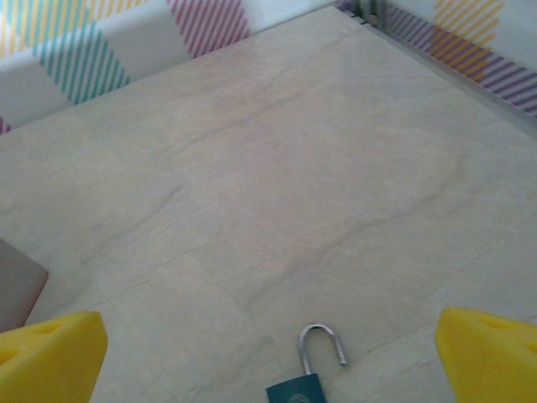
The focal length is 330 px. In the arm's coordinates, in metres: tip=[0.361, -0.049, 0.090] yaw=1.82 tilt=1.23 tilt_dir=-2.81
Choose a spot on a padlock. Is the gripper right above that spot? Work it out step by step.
Padlock: at (304, 382)
Spot straight below the gripper: (308, 391)
Gap right in the picture ≈ -0.001 m
Gap up in the picture ≈ 0.004 m
Picture right, in the arm's axes = (cos(yaw), sin(yaw)) = (cos(1.82), sin(1.82)) = (-0.247, 0.969)
Picture up, in the arm's axes = (-sin(yaw), cos(yaw)) = (-0.969, -0.247)
Move = gap right * picture right + gap up * picture up = -0.001 * (-0.247, 0.969) + 0.004 * (-0.969, -0.247) = (-0.004, -0.002) m
Target = tip + move = (0.361, -0.049) + (-0.004, -0.002) = (0.357, -0.051) m
Distance to move = sqrt((-0.004)^2 + (-0.002)^2) = 0.004 m
Lined up (within 0.02 m)? 0.004 < 0.02, so yes
